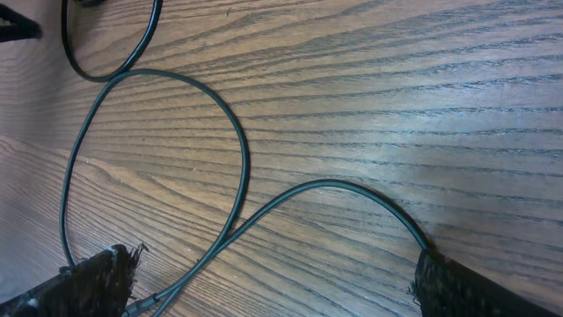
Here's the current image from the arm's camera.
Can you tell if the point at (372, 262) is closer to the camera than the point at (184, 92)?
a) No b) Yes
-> b
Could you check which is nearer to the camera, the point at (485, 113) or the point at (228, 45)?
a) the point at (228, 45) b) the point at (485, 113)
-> b
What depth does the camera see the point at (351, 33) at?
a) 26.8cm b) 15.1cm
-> b
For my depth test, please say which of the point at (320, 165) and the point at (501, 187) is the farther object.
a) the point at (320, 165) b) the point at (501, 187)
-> a
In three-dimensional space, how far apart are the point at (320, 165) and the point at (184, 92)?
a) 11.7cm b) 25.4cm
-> a
